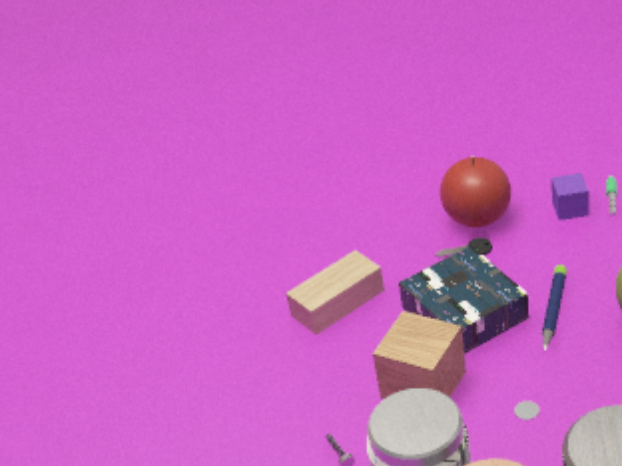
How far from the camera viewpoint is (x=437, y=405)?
82.3 centimetres

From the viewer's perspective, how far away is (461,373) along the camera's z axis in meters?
0.972

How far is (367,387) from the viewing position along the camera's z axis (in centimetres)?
98.5

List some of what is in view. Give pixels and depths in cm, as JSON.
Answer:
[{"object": "can", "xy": [621, 447], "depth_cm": 84.8}, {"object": "block", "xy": [335, 291], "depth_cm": 103.9}, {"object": "jar", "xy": [413, 459], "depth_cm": 79.3}, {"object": "pen", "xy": [553, 305], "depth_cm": 100.8}]

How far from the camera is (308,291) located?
1045 millimetres

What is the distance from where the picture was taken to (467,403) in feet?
3.128
